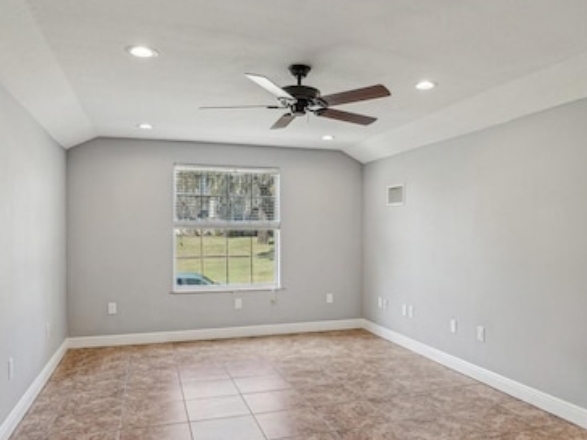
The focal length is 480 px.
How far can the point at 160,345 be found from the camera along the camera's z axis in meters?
6.19

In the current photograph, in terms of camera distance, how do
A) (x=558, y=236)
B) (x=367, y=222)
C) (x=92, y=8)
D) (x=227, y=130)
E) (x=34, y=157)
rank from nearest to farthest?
(x=92, y=8) < (x=558, y=236) < (x=34, y=157) < (x=227, y=130) < (x=367, y=222)

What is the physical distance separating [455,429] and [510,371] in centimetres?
110

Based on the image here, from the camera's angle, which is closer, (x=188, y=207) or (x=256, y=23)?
(x=256, y=23)

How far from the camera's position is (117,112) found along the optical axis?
502 centimetres

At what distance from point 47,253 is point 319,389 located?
3044 millimetres

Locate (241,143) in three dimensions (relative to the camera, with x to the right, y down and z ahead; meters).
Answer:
(-0.67, -1.01, 6.57)

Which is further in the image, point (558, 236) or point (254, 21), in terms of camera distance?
point (558, 236)

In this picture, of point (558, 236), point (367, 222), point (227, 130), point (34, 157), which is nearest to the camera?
point (558, 236)

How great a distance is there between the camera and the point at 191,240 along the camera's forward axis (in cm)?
661

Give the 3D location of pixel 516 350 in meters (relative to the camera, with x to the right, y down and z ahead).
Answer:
(2.00, 1.17, 4.16)

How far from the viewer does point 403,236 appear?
607 cm

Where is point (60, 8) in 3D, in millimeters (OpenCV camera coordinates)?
(-1229, -1115, 2723)

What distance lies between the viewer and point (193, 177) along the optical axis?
664 centimetres

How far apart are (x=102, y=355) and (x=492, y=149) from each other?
484cm

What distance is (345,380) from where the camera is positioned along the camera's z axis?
465 cm

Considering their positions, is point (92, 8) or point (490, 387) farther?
point (490, 387)

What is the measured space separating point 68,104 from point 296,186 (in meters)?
3.20

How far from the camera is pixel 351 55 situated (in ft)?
10.9

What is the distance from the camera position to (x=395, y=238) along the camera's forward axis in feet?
20.6

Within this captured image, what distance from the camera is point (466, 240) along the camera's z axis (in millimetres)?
4873

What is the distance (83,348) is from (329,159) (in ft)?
13.4

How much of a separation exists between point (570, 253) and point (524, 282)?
54 centimetres
